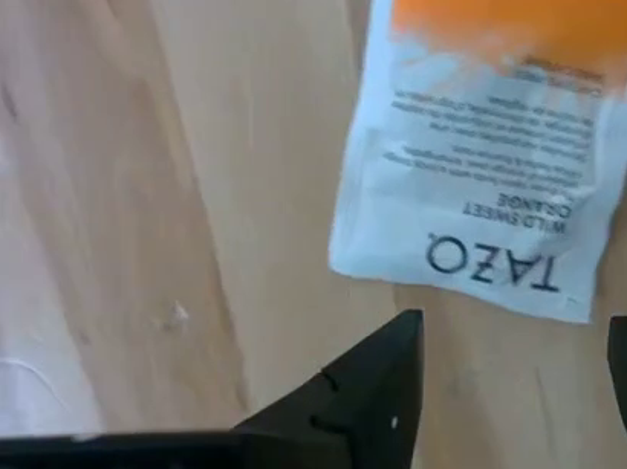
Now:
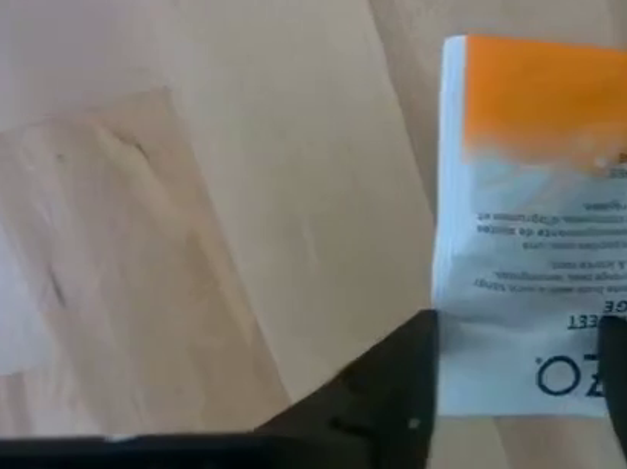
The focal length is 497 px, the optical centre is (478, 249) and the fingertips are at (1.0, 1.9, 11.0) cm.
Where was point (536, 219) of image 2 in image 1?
[444, 102]
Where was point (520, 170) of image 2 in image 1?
[436, 55]
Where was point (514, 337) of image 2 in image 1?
[411, 211]
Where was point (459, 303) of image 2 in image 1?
[368, 173]
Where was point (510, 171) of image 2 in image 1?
[427, 55]
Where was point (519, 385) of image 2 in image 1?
[410, 257]
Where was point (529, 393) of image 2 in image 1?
[419, 265]
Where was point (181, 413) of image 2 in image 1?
[116, 242]
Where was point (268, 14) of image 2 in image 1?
out of view
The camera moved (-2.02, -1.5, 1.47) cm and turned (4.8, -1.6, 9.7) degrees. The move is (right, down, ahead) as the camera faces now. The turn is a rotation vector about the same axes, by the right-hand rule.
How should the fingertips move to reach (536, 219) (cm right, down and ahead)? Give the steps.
Same point in image 1: (444, 102)
Lens distortion: small
Without the rotation = (444, 102) rotated by (-4.8, 1.6, -9.7) degrees = (438, 153)
Disparity in x = 438 - 536 = -98 px
Pixels from centre = 438 - 478 = -40 px
Depth = (focal length * move right - pixels from centre * move ahead) / disparity = (497 * (-2.02) - (-40) * 1.47) / (-98) = (-1003.94 - (-58.8)) / (-98) = -945.14 / (-98) = 9.6 cm
Right of the camera = (x - centre x) * depth / focal length = (536 - 478) * 9.6 / 497 = 1.1 cm
Down from the camera = (y - centre y) * depth / focal length = (219 - 249) * 9.6 / 497 = -0.6 cm
Offset = (right, down, depth) - fingertips = (1.1, -0.6, 9.6) - (1.0, 1.9, 11.0) = (0.1, -2.5, -1.4) cm
Between the fingers? no
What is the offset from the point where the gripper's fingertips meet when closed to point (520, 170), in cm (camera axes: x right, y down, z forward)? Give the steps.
Same point in image 1: (436, 55)
Lens distortion: small
Without the rotation = (436, 55) rotated by (-4.8, 1.6, -9.7) degrees = (423, 110)
Disparity in x = 423 - 520 = -97 px
Pixels from centre = 423 - 478 = -55 px
Depth = (focal length * move right - pixels from centre * move ahead) / disparity = (497 * (-2.02) - (-55) * 1.47) / (-97) = (-1003.94 - (-80.85)) / (-97) = -923.09 / (-97) = 9.5 cm
Right of the camera = (x - centre x) * depth / focal length = (520 - 478) * 9.5 / 497 = 0.8 cm
Down from the camera = (y - centre y) * depth / focal length = (170 - 249) * 9.5 / 497 = -1.5 cm
Offset = (right, down, depth) - fingertips = (0.8, -1.5, 9.5) - (1.0, 1.9, 11.0) = (-0.2, -3.4, -1.5) cm
Between the fingers? no
